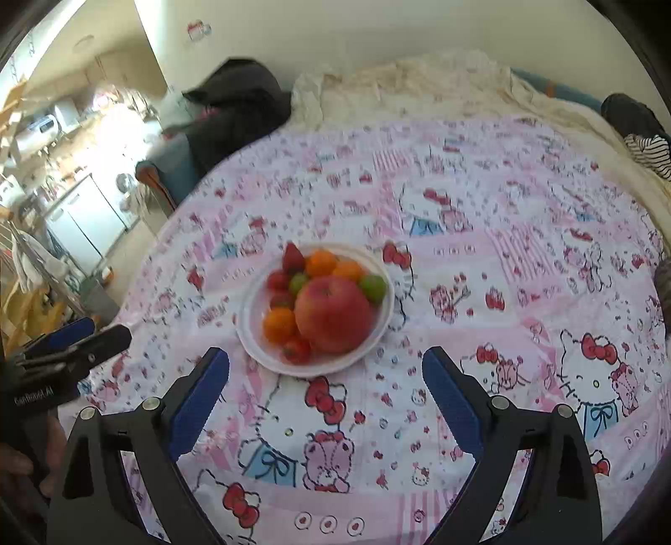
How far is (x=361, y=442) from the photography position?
19.9 centimetres

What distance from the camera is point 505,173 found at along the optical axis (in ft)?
1.31

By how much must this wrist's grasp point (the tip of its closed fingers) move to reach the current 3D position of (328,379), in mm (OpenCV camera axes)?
(3, 70, 130)

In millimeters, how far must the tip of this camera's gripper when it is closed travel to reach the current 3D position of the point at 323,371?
131

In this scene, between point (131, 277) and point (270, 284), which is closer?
point (270, 284)

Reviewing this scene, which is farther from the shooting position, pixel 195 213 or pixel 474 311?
pixel 195 213

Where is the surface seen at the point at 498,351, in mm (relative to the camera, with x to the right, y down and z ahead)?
(176, 74, 213)

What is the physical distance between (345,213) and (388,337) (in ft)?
0.79

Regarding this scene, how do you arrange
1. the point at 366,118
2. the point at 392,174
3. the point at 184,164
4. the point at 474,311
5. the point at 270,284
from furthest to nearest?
1. the point at 366,118
2. the point at 184,164
3. the point at 392,174
4. the point at 270,284
5. the point at 474,311

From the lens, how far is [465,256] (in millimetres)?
303

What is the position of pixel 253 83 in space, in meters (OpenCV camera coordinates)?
(-0.343, -0.929, 0.939)

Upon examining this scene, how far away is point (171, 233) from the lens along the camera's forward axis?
0.47 m

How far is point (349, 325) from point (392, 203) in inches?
9.45

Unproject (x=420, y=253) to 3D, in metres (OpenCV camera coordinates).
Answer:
(0.125, -0.033, 0.325)

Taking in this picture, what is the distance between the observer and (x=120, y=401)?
24.7cm

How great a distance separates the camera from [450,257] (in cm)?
30.9

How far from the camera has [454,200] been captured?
14.98 inches

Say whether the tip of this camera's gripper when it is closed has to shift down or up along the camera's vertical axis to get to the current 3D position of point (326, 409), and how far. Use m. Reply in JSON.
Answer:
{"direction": "down", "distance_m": 0.093}

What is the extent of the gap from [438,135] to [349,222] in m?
0.43

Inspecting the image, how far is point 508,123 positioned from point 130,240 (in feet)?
9.34

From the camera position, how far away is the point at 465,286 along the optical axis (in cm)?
28.0

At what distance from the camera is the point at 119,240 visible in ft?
6.69

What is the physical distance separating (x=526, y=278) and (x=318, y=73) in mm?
1438

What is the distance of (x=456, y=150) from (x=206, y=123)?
0.75 m

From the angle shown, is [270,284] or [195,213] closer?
[270,284]

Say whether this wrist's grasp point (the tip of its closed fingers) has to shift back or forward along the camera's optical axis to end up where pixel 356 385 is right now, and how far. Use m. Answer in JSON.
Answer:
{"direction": "forward", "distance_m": 0.118}

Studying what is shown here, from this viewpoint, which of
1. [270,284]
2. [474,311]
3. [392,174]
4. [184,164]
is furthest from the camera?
[184,164]
